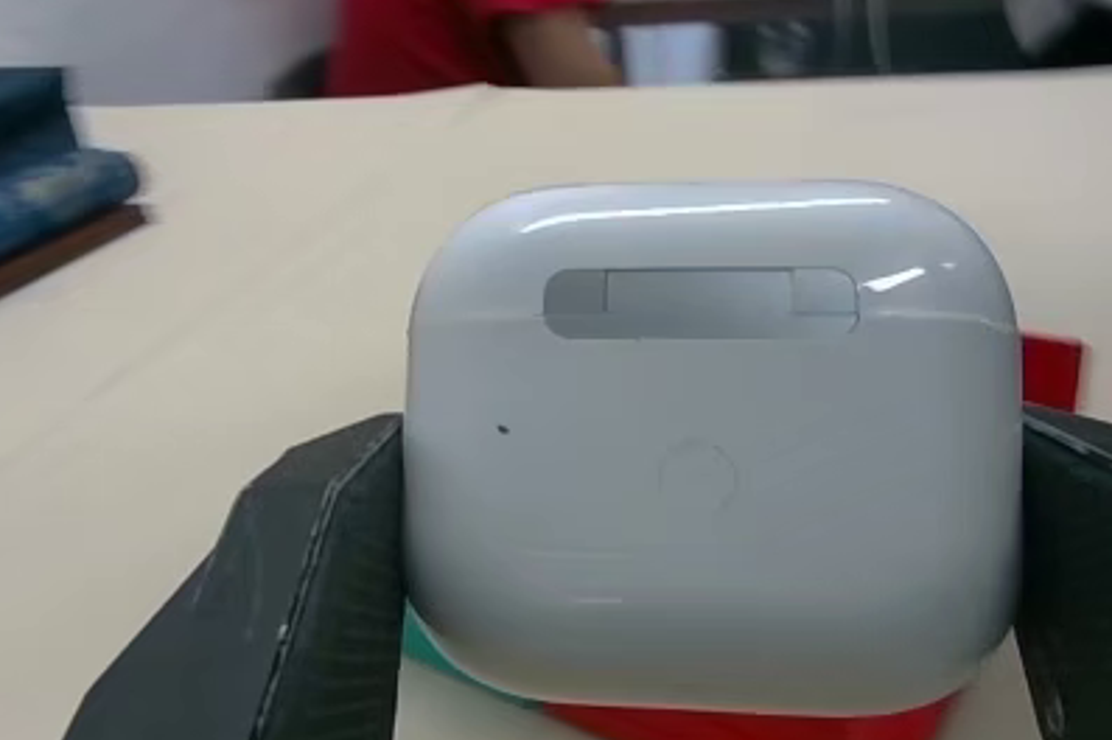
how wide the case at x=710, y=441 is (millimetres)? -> Around 50 millimetres.
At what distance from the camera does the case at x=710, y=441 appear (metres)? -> Around 0.089 metres.
